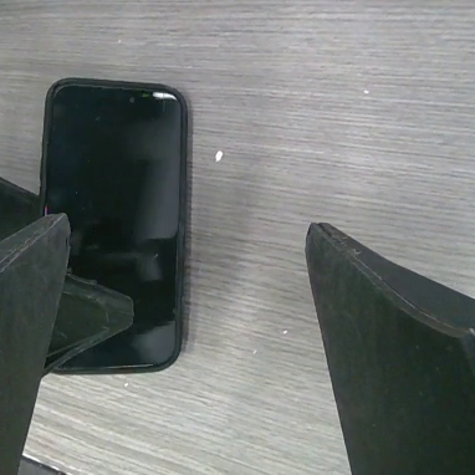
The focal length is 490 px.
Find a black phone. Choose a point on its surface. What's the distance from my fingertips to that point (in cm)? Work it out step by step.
Where the fingertips would meet: pixel (185, 235), depth ≈ 14.9 cm
Black phone: pixel (113, 167), depth ≈ 27.0 cm
Ahead = object depth − fingertip depth = 27.0 − 14.9 = 12.1 cm
Right of the fingertips ≈ -4.2 cm
Down from the fingertips ≈ -2.3 cm
Straight-line distance = √(ahead² + right² + down²) = √(12.1² + (-4.2)² + (-2.3)²) = 13.0 cm
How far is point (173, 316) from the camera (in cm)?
25.3
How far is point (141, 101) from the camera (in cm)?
27.0
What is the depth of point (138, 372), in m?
0.256
